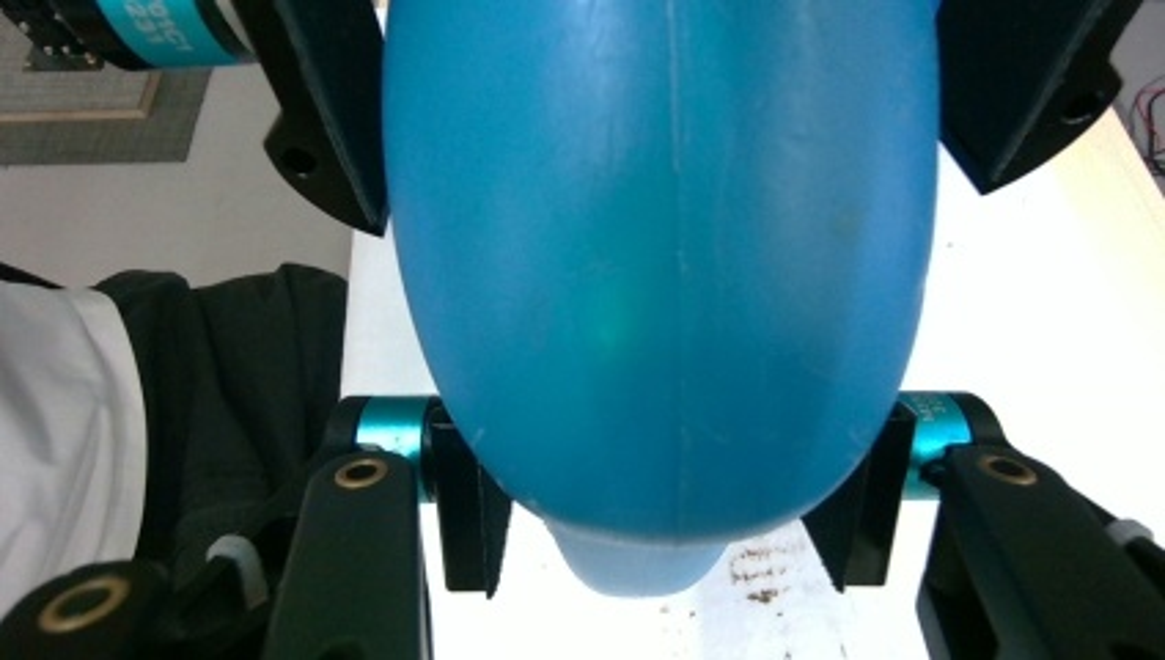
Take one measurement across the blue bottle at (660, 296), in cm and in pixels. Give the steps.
Physical span: about 5.0 cm
Opposite edges: (408, 296), (921, 296)
Span in the image = 921 - 408 = 513 px
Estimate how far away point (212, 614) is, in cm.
5.5
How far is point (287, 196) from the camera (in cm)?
127.4
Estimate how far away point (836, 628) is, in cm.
31.7
